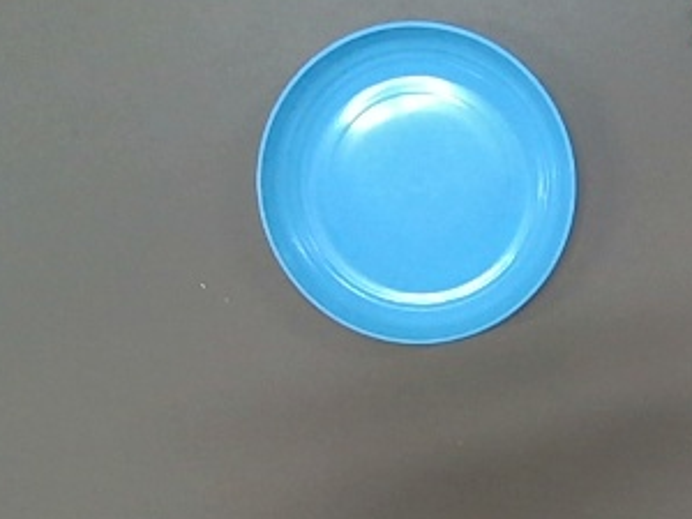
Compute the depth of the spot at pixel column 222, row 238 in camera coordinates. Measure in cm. 60.8 centimeters.
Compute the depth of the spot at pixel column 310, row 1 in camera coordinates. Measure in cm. 57.8 centimeters.
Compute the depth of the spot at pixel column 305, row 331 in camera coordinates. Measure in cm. 60.9 centimeters.
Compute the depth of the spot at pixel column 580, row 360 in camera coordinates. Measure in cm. 58.5 centimeters.
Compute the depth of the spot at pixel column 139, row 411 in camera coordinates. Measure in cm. 63.4 centimeters.
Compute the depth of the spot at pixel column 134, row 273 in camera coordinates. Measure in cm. 62.0 centimeters.
